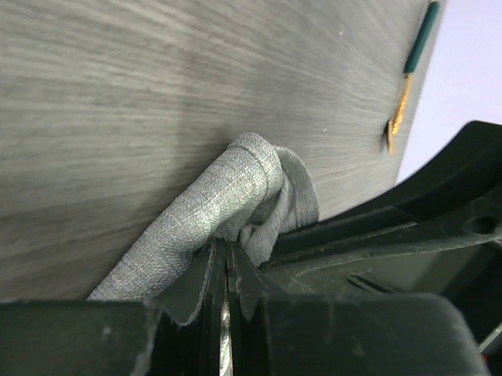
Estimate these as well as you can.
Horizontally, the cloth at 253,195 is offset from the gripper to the right.
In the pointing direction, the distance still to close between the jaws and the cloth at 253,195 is 0.008 meters.
